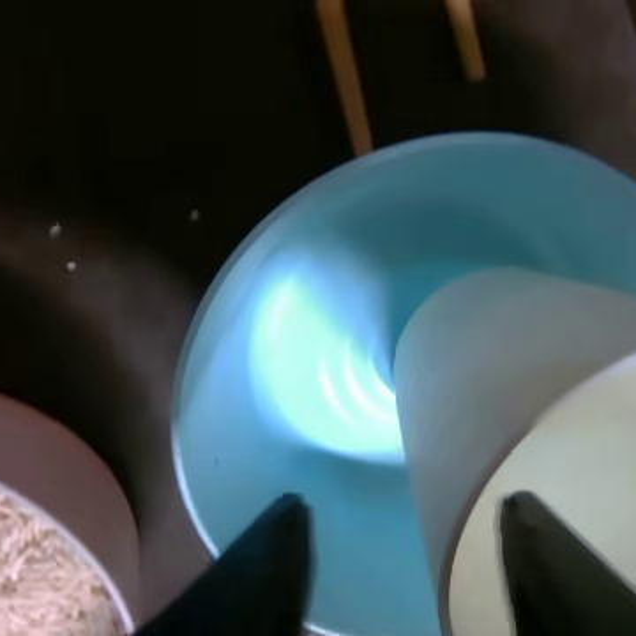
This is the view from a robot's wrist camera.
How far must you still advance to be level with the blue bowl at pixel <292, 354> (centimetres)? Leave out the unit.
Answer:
5.7
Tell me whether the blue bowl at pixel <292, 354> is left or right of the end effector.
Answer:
left
